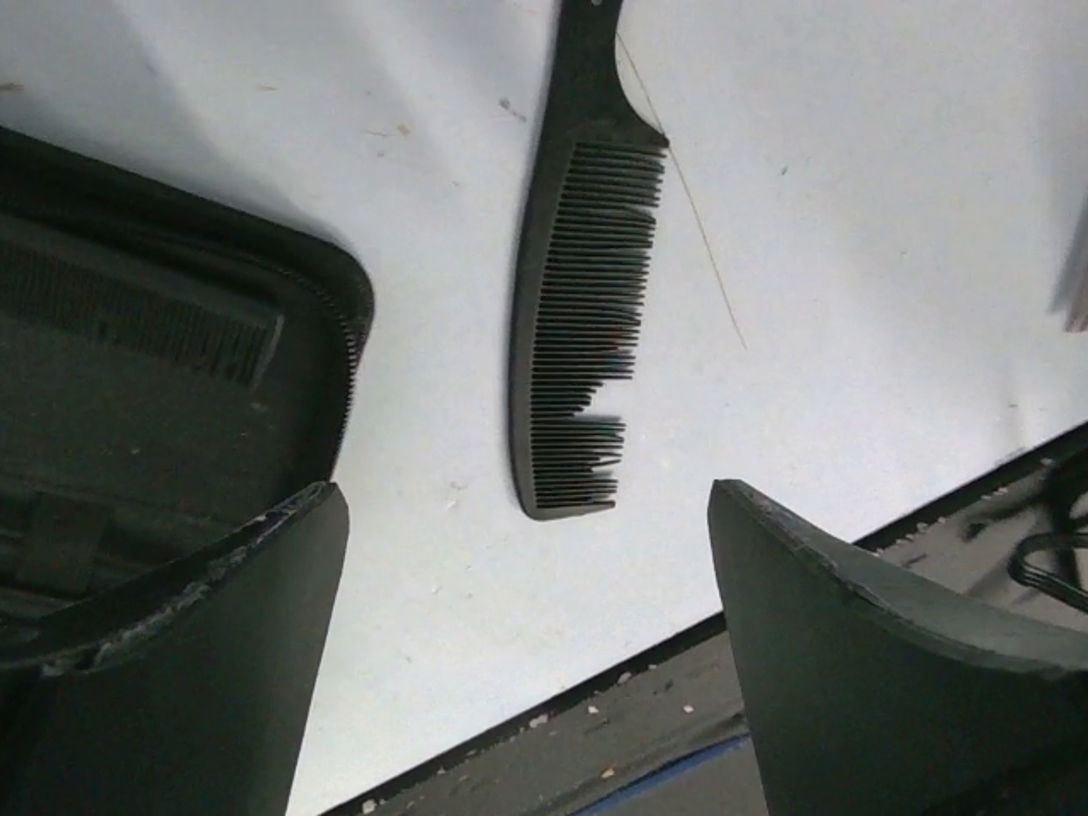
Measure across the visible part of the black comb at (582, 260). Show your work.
Real size ~ 3.5 cm
Opposite edges: (519, 251), (645, 269)
Size in the image = sqrt((645 - 519)**2 + (269 - 251)**2) = 127 px
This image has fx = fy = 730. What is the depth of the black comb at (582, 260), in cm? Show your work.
Depth = focal length * real size / size in the image = 730 * 3.5 / 127 = 20.1 cm
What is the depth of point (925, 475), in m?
0.249
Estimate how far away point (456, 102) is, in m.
0.172
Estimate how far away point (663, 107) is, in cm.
18.0
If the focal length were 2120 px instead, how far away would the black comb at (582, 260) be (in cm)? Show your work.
Depth = focal length * real size / size in the image = 2120 * 3.5 / 127 = 58.4 cm
